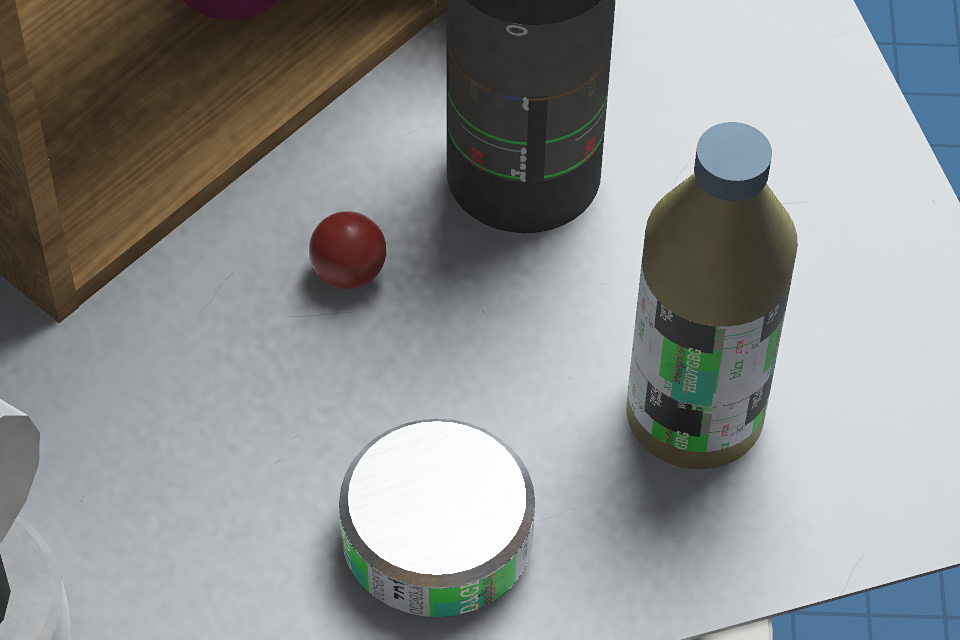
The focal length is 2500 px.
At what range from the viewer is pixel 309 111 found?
4.067 ft

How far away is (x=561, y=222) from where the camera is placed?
1206 millimetres

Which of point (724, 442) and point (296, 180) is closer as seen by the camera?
point (724, 442)

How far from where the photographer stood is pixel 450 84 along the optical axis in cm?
115.5

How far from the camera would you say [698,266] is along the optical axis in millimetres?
1017

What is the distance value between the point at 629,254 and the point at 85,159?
26.8 centimetres

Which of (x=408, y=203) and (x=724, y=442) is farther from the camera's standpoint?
(x=408, y=203)

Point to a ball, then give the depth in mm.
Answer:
(347, 249), 1158 mm

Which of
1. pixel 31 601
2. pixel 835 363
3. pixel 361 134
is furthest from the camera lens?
pixel 361 134

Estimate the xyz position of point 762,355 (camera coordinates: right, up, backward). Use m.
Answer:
(0.121, -0.015, -1.069)

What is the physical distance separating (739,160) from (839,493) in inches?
7.98

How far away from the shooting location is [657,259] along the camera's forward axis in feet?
3.38

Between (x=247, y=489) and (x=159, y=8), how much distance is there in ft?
0.93

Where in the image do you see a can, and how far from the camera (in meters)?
(437, 517), 1.074 meters

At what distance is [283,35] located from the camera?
49.61 inches

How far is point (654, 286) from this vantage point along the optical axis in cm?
104.2

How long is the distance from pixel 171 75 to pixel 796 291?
0.33m

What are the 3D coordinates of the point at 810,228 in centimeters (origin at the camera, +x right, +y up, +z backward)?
(16.0, 4.4, -120.9)

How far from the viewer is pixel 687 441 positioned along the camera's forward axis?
3.649ft
